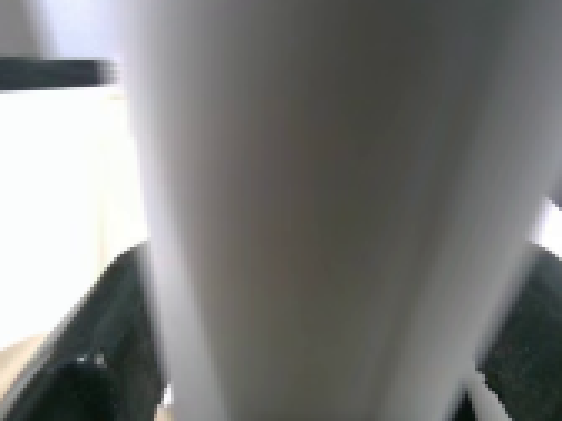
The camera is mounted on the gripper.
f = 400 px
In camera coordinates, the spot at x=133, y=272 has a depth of sixty-eight millimetres.
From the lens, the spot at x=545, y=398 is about sixty-four millimetres away.
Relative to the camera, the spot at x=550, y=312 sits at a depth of sixty millimetres.
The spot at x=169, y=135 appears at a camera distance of fifty-seven millimetres.
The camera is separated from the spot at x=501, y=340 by sixty-eight millimetres.
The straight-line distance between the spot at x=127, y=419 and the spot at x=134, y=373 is seven millimetres.
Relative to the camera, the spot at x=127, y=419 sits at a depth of sixty-three millimetres.
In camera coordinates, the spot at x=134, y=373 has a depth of sixty-four millimetres.
